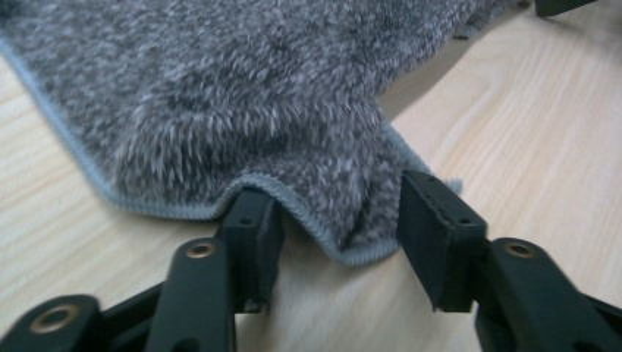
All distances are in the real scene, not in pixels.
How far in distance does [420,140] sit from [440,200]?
0.226 ft

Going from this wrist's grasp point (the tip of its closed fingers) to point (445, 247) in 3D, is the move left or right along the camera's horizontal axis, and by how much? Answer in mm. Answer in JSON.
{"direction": "right", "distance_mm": 20}

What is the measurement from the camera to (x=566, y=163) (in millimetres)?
143

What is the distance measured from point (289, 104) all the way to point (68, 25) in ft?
0.413

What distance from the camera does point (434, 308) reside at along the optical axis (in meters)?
0.075

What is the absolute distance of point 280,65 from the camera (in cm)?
11.4

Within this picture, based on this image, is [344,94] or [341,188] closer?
[341,188]

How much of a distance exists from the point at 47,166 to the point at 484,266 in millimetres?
142

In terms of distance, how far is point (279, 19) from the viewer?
13.9 cm

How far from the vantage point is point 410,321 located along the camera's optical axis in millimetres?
100

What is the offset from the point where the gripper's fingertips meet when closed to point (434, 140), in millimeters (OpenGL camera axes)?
(46, 24, -28)

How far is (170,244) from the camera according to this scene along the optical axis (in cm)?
9.8

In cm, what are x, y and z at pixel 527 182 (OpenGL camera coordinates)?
(9.2, -0.3, -13.5)

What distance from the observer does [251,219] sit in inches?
2.87

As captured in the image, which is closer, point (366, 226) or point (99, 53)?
point (366, 226)

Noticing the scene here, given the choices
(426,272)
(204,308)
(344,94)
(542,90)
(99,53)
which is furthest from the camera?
(542,90)

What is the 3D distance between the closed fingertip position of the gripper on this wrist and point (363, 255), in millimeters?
25

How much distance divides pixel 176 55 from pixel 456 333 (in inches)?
5.87

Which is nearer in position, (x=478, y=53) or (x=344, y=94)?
(x=344, y=94)

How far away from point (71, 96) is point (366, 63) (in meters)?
0.114

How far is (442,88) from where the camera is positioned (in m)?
0.161

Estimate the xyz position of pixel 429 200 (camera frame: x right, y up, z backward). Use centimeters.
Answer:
(2.9, -0.6, -7.9)

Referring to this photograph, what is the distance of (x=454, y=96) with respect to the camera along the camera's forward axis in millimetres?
159

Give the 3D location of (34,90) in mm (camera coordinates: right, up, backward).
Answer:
(-106, 33, -121)

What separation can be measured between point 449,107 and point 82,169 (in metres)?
0.158

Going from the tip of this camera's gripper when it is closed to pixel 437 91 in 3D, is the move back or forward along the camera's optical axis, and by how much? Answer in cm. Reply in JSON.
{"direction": "forward", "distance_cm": 4.6}

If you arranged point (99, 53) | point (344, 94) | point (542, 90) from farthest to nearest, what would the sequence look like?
point (542, 90) > point (99, 53) > point (344, 94)
